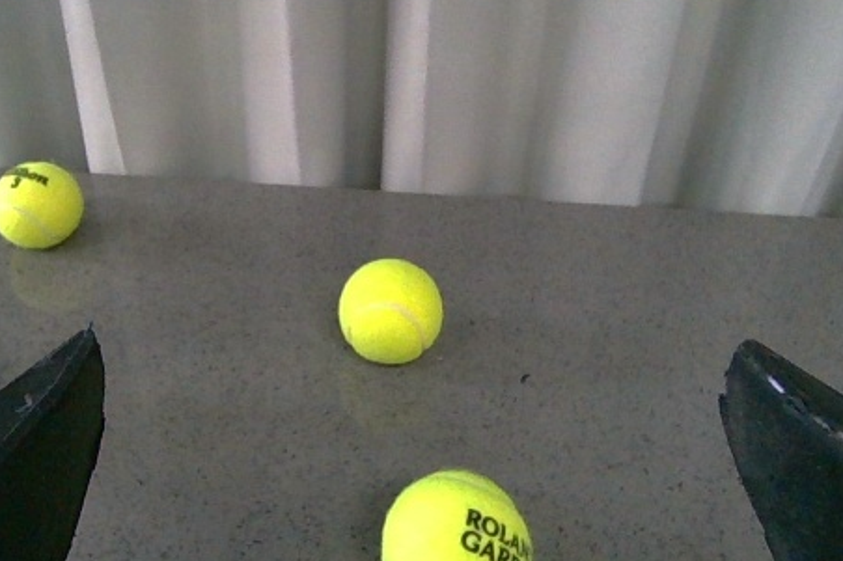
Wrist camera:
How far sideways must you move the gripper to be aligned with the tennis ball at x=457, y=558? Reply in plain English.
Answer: The horizontal offset in the image from the tool tip to the tennis ball at x=457, y=558 is 1.6 inches right.
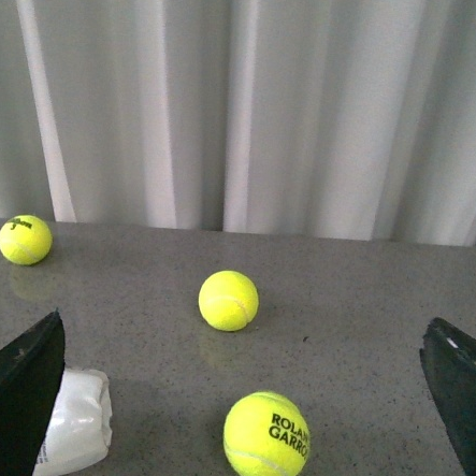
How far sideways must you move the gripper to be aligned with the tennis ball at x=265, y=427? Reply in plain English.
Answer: The horizontal offset in the image from the tool tip to the tennis ball at x=265, y=427 is 1.6 inches right.
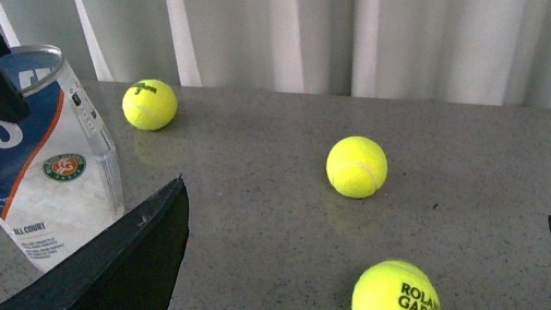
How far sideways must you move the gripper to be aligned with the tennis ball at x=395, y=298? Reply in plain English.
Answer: The horizontal offset in the image from the tool tip to the tennis ball at x=395, y=298 is 1.6 inches right.
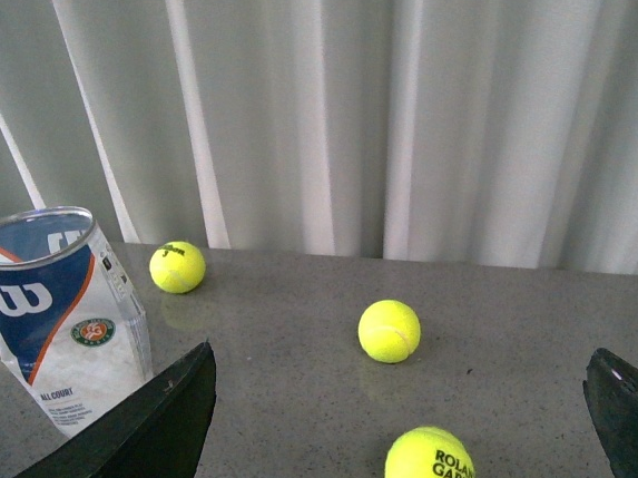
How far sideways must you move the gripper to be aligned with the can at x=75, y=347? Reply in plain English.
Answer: The horizontal offset in the image from the tool tip to the can at x=75, y=347 is 8.0 inches left.
